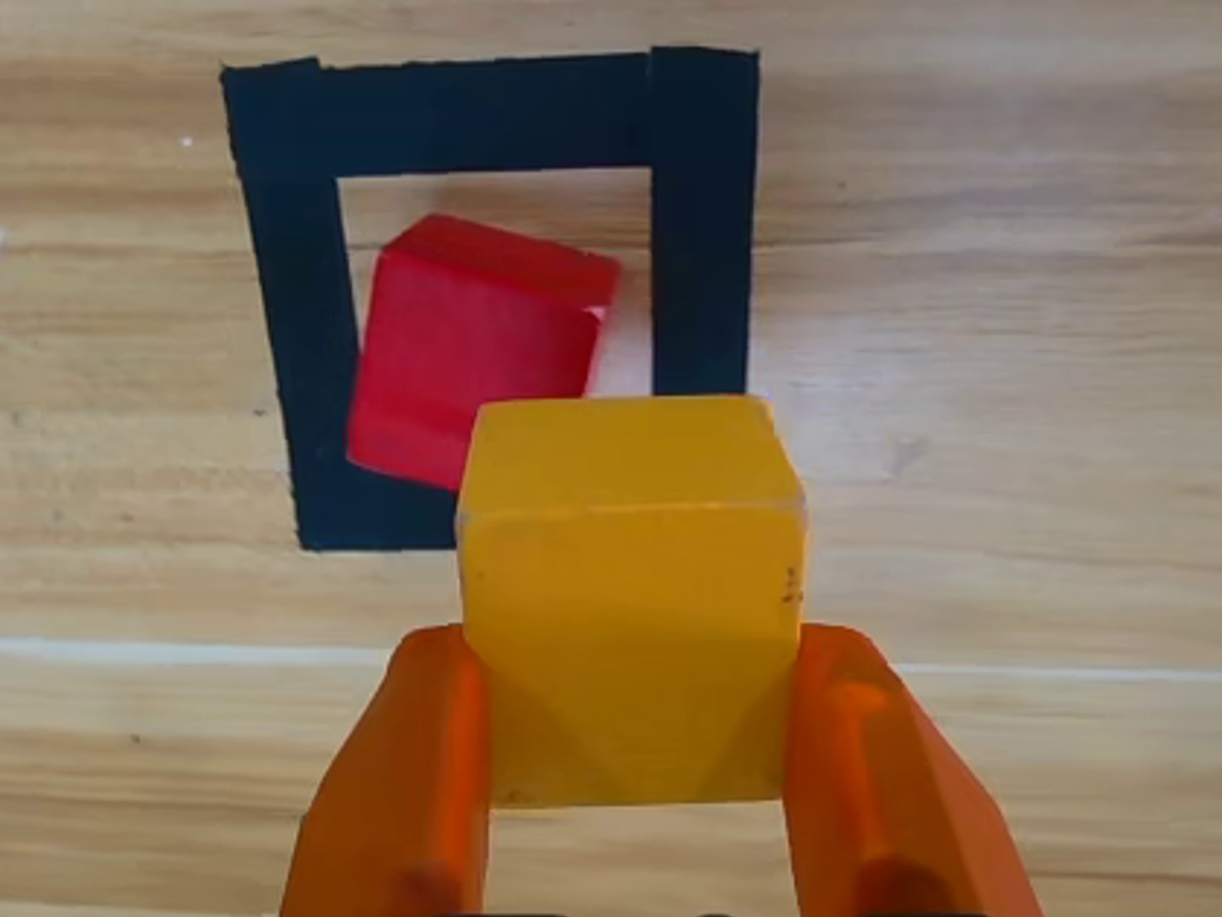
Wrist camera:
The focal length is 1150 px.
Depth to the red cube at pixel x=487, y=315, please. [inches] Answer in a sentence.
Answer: Looking through the camera, the red cube at pixel x=487, y=315 is about 7.6 in away.
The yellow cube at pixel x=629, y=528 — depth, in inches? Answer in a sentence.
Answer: The distance from the camera to the yellow cube at pixel x=629, y=528 is 5.0 in.
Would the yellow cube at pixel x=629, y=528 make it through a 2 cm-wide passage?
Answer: Nope.
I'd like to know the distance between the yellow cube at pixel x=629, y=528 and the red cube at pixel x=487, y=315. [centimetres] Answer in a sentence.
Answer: The distance separating the yellow cube at pixel x=629, y=528 and the red cube at pixel x=487, y=315 is roughly 8.1 cm.
